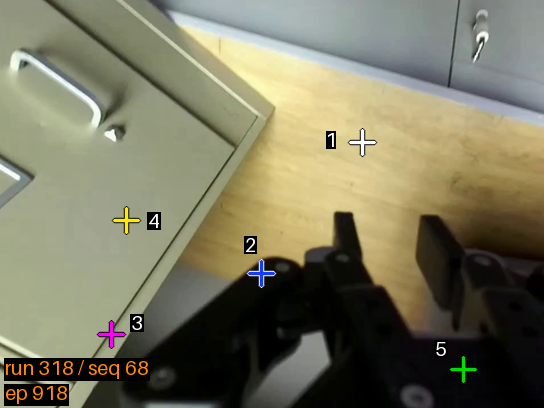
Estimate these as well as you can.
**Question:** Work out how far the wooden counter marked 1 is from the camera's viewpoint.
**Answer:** 59.7 centimetres

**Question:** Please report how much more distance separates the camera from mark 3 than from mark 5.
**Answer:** 30.7 centimetres

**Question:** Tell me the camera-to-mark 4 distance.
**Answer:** 42.9 centimetres

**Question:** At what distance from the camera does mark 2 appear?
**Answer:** 11.8 centimetres

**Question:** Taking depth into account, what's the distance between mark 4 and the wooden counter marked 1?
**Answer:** 34.2 centimetres

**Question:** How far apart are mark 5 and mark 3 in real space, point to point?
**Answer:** 36.8 centimetres

